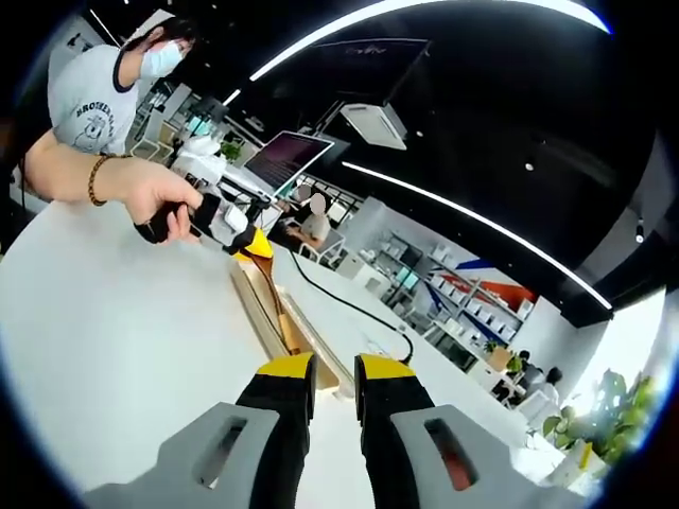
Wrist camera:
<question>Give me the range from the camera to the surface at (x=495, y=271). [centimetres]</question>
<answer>Approx. 419.7 centimetres.</answer>
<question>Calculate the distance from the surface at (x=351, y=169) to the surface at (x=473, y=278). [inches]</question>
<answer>Approx. 150.9 inches.</answer>
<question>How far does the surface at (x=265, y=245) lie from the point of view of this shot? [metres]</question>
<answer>Approx. 0.293 metres.</answer>
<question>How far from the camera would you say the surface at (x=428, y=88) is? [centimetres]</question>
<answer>Approx. 199.9 centimetres.</answer>
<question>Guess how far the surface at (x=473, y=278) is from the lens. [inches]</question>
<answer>Approx. 174.7 inches.</answer>
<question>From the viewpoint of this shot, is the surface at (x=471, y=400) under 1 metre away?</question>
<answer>Yes.</answer>
